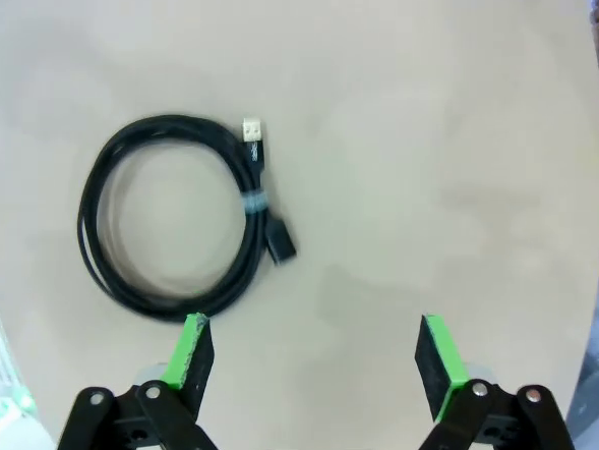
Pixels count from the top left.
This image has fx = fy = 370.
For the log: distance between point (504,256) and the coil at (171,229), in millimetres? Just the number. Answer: 258
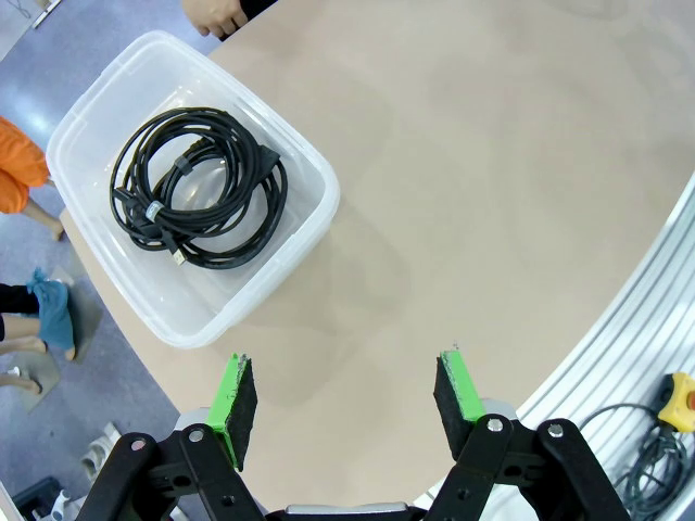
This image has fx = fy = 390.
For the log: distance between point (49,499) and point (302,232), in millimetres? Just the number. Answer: 2001
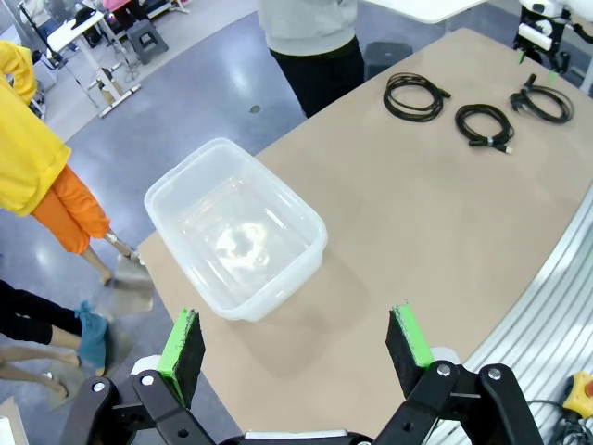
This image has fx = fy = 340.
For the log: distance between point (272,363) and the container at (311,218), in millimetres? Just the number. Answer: 244
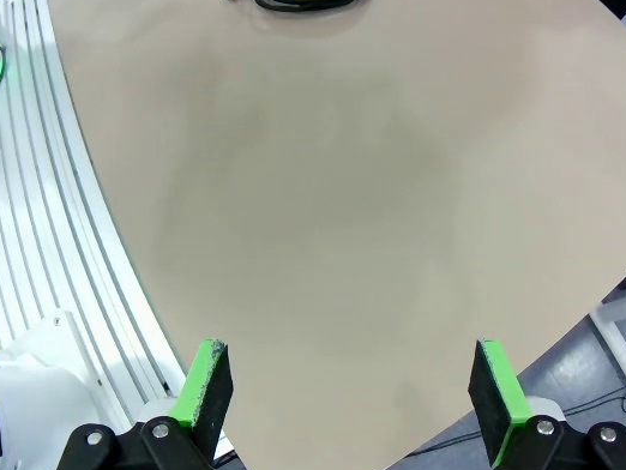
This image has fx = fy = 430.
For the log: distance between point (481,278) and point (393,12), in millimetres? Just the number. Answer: 278
